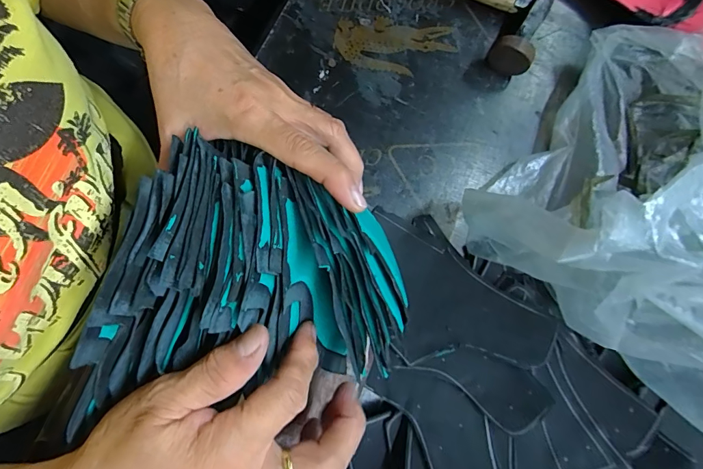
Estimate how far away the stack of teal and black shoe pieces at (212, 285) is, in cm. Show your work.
Opposite edges: (85, 321), (406, 319)
True size: about 19.1 cm
Size in pixels = sqrt((406 - 85)^2 + (321 - 319)^2) = 321 px
Focal length: about 400 px
Distance = focal length * true size / size in pixels = 400 * 19.1 / 321 = 23.8 cm
